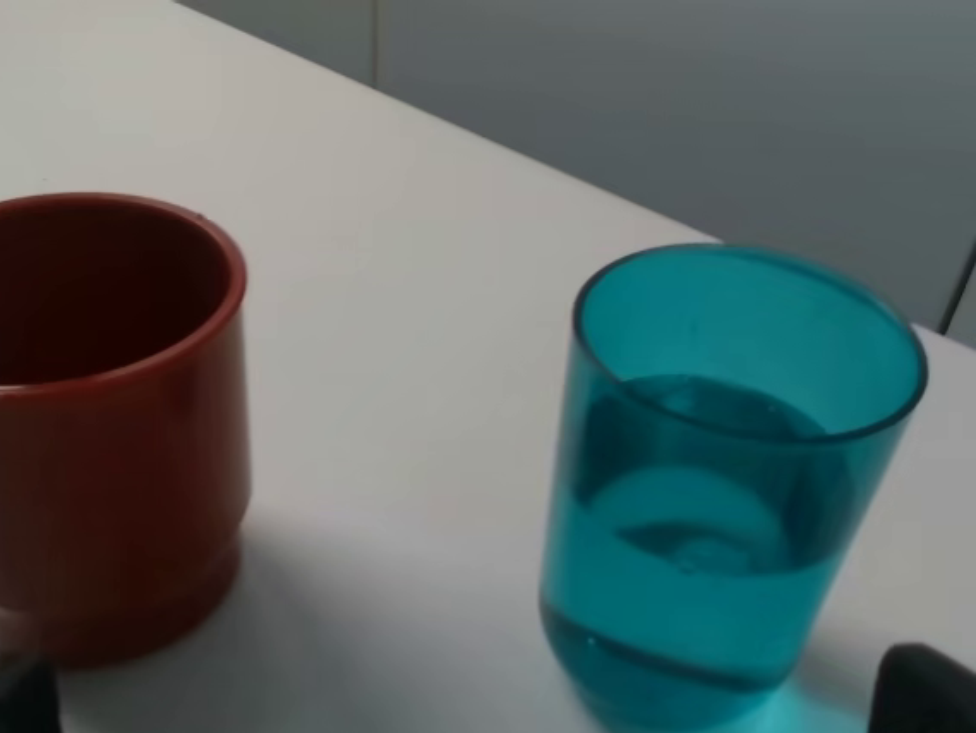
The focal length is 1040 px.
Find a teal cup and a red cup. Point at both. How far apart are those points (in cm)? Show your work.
Teal cup: pixel (731, 483), depth ≈ 20.3 cm
Red cup: pixel (64, 421), depth ≈ 19.8 cm
Gap across the image ≈ 12.8 cm
Depth gap = 20.3 - 19.8 = 0.5 cm
Total distance = √(gap across the image² + depth gap²) = √(12.8² + 0.5²) = 12.8 cm
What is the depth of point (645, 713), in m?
0.255
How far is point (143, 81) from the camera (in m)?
0.545
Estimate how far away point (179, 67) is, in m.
0.559
